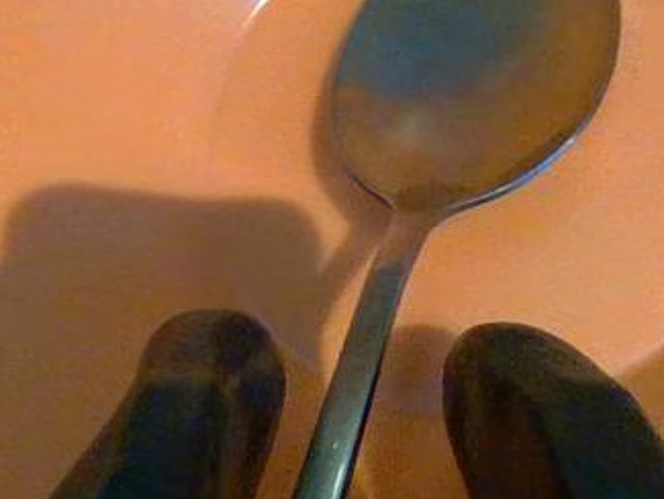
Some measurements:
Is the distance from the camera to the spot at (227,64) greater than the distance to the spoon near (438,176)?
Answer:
Yes
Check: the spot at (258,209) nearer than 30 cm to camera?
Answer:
Yes
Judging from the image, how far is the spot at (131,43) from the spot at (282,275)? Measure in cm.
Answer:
5.6
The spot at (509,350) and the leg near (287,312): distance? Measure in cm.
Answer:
Not in this picture
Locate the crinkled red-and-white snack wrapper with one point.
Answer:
Not in frame
